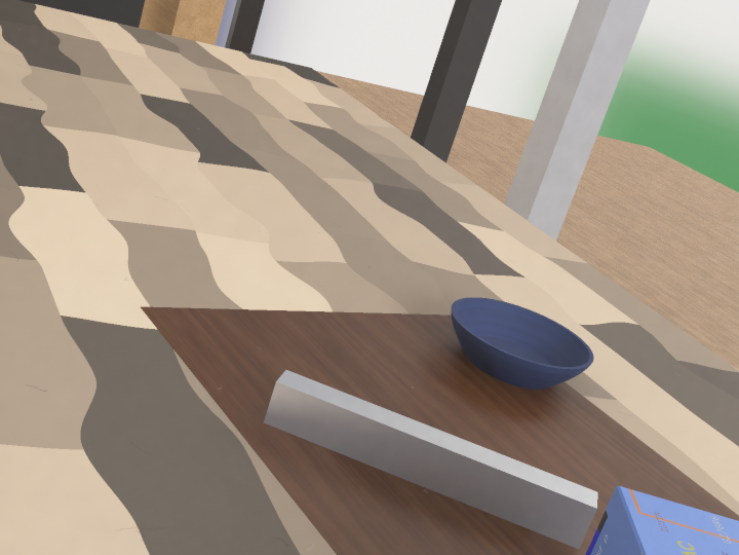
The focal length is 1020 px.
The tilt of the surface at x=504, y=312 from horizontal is 61°.
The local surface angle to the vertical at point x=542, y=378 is 36°.
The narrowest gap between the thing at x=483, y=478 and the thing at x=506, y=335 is 0.116 m.
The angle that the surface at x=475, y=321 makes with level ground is 52°.
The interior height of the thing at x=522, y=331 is 0.019 m.
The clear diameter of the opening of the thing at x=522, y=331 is 0.083 m.
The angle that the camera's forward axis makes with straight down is 71°.
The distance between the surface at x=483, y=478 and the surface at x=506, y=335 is 0.206 m.
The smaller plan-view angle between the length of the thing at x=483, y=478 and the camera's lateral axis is 13°.
